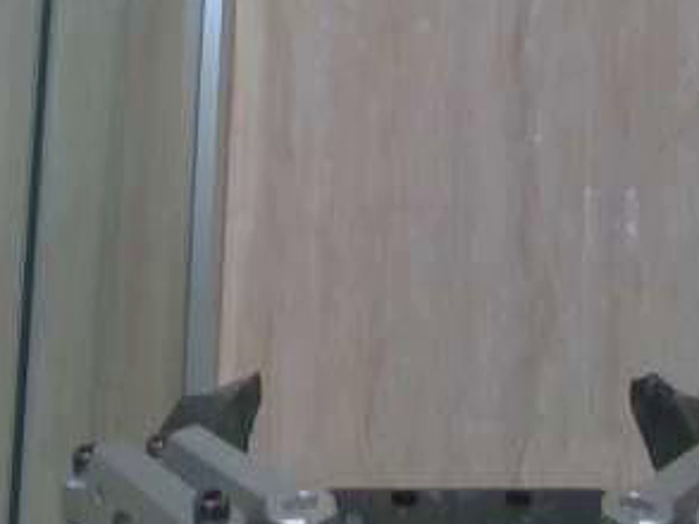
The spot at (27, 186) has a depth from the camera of 58.9 centimeters.
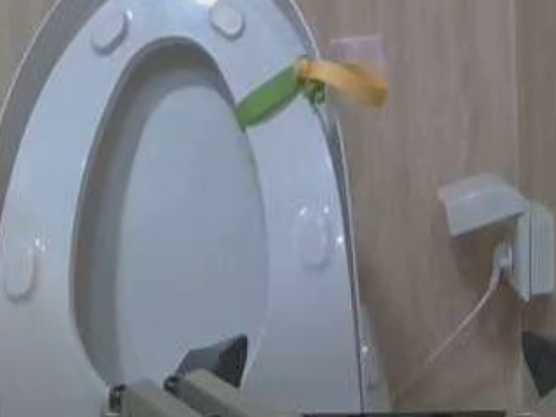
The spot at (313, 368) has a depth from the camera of 57.4 centimeters.
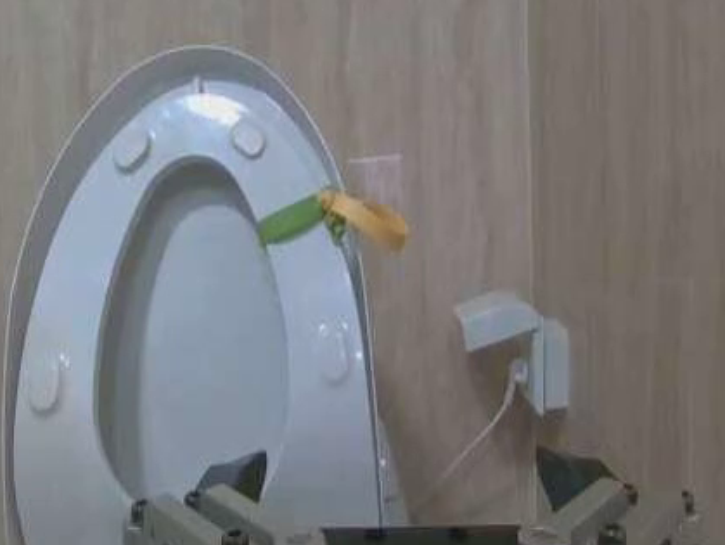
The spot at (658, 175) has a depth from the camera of 55.6 centimeters.
